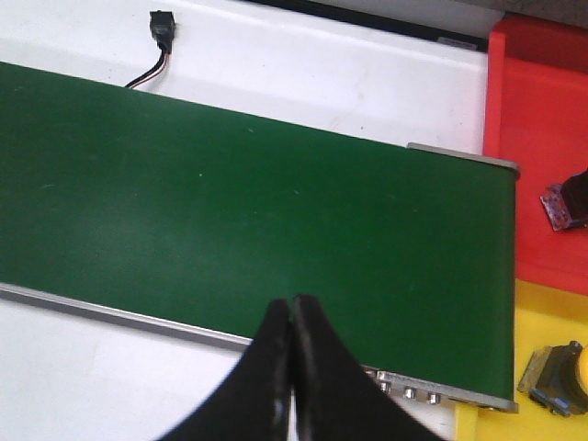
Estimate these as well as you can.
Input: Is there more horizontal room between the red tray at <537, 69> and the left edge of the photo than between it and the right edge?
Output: yes
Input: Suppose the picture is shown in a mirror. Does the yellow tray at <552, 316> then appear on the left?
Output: yes
